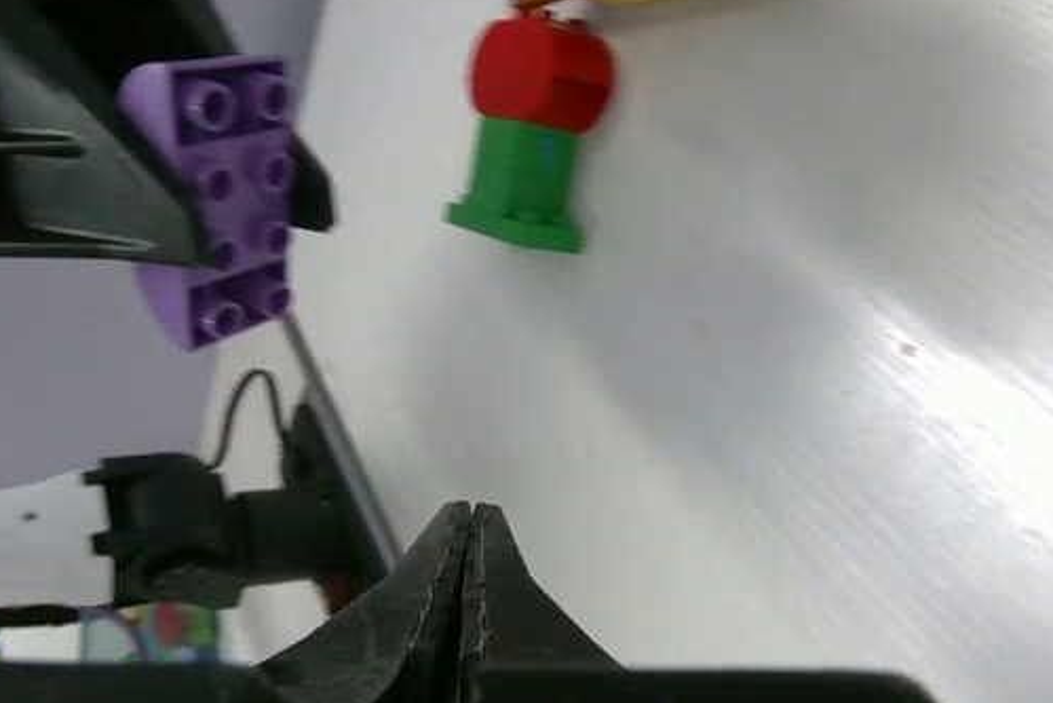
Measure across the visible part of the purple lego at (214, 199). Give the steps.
Actual size ≈ 5.9 cm
Edge pixels: (199, 60), (230, 335)
Size in pixels = √((230 - 199)² + (335 - 60)²) = 277 px
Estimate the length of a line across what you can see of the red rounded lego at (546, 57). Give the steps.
Actual size ≈ 3.8 cm
Edge pixels: (534, 123), (553, 19)
Size in pixels = √((553 - 534)² + (123 - 19)²) = 106 px
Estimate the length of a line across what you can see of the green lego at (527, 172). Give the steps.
Actual size ≈ 4.9 cm
Edge pixels: (511, 244), (538, 124)
Size in pixels = √((538 - 511)² + (244 - 124)²) = 123 px
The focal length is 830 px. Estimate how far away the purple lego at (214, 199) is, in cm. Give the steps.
Depth = focal length · actual size / size in pixels = 830 · 5.9 / 277 = 17.7 cm
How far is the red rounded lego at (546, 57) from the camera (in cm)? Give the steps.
Depth = focal length · actual size / size in pixels = 830 · 3.8 / 106 = 29.8 cm
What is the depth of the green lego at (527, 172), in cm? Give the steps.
Depth = focal length · actual size / size in pixels = 830 · 4.9 / 123 = 33.1 cm
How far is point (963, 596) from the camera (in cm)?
21.5
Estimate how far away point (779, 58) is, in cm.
25.9
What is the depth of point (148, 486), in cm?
47.8
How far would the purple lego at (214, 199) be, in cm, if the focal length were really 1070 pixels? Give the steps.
Depth = focal length · actual size / size in pixels = 1070 · 5.9 / 277 = 22.8 cm
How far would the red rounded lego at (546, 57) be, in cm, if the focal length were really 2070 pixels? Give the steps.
Depth = focal length · actual size / size in pixels = 2070 · 3.8 / 106 = 74.2 cm
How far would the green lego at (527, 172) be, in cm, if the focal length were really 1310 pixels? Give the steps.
Depth = focal length · actual size / size in pixels = 1310 · 4.9 / 123 = 52.2 cm
